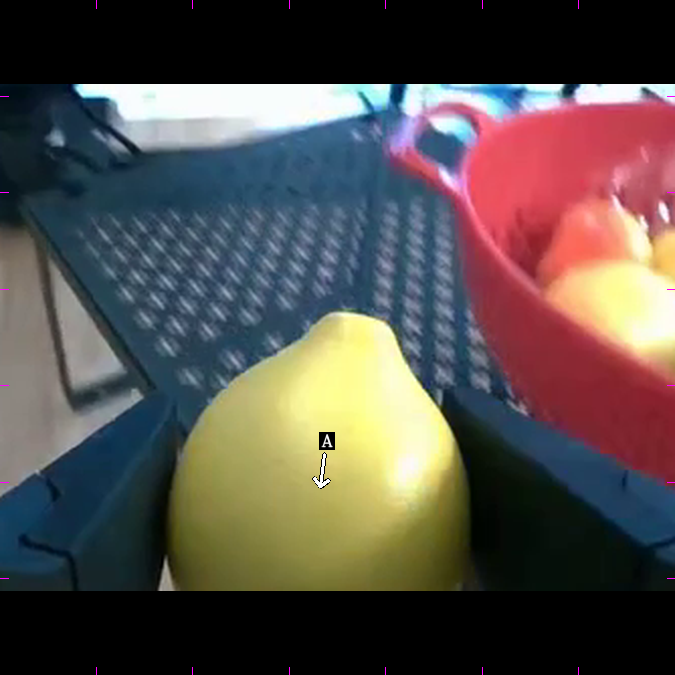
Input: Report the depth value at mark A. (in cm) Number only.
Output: 7.9
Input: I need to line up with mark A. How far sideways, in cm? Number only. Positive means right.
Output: -0.3
